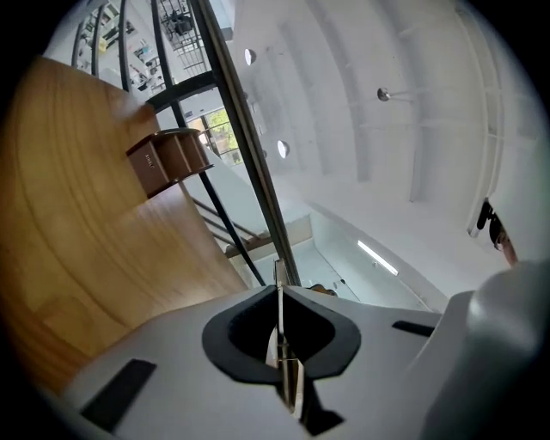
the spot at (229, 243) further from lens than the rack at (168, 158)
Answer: yes
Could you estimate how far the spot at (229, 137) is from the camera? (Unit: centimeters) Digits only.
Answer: 613.6
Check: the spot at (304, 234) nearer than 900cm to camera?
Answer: yes
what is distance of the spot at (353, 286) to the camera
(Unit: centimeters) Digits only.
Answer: 271.1
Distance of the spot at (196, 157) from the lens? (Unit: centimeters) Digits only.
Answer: 26.2
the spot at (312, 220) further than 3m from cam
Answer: yes
